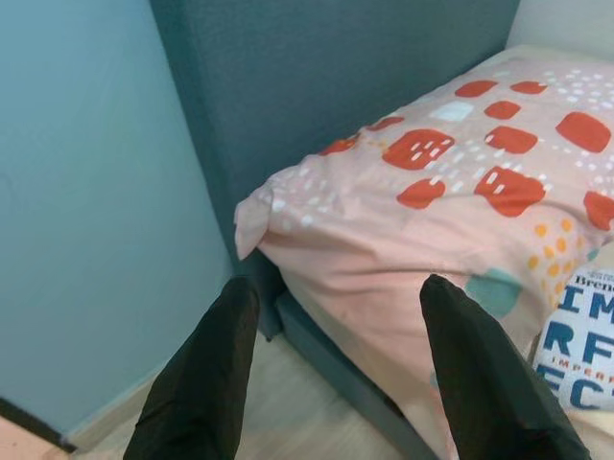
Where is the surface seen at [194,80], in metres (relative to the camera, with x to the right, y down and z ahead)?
(-0.144, -0.183, 0.485)

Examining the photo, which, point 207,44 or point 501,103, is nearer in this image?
point 207,44

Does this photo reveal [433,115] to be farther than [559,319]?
Yes

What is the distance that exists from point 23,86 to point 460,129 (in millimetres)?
498

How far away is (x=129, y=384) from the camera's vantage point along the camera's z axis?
2.595 feet

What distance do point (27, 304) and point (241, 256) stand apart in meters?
0.311

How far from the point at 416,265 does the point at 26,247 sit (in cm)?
48.4

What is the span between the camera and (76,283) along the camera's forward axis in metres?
0.580

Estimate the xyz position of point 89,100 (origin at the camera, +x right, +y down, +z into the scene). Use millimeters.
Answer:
(-262, -153, 464)

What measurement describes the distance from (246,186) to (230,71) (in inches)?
6.89

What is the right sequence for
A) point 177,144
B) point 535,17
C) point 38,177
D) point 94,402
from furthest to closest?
point 535,17 > point 94,402 > point 177,144 > point 38,177

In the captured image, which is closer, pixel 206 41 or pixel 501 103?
pixel 206 41

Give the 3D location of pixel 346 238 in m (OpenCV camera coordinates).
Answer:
(0.036, 0.009, 0.400)

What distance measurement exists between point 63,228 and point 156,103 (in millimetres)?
209

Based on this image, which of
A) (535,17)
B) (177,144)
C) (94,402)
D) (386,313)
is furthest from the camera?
(535,17)

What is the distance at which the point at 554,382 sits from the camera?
0.396 m

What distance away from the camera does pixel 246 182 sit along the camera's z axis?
0.601 metres

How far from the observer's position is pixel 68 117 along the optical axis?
458mm

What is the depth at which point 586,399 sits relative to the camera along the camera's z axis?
1.253ft

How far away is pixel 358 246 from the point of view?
39.5 centimetres

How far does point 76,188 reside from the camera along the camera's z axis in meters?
0.508

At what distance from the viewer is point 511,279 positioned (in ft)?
1.195

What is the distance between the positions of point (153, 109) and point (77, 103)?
0.301 ft
